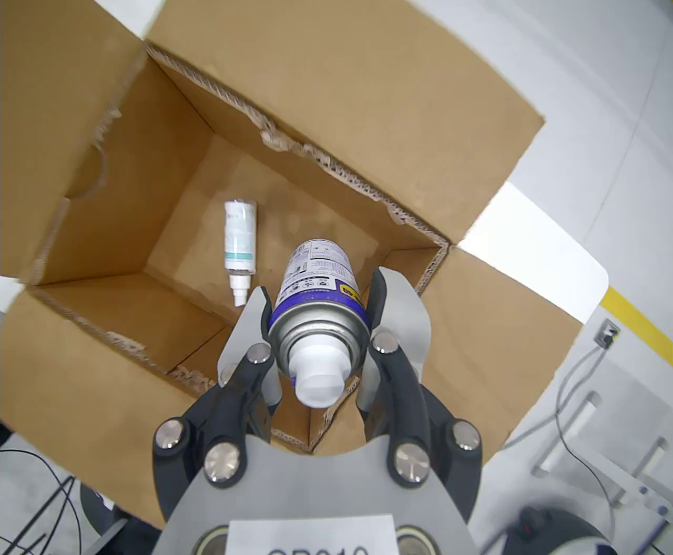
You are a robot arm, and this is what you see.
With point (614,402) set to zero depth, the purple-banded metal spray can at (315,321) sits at -43.1 in.
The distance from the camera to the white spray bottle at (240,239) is 12.4 in.
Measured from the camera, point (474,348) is 8.5 in away.
